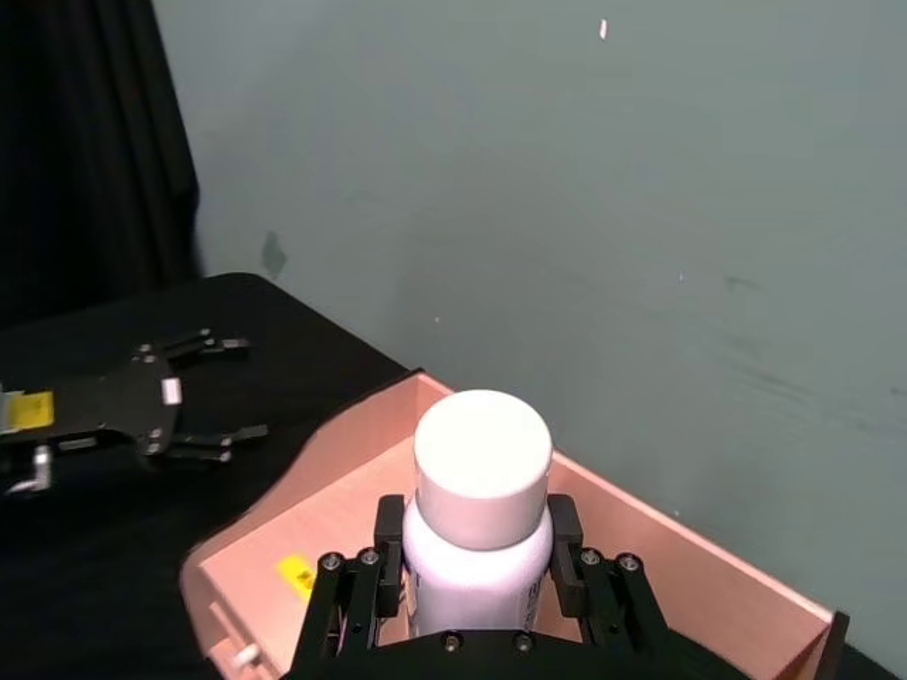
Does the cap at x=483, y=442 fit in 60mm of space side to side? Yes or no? yes
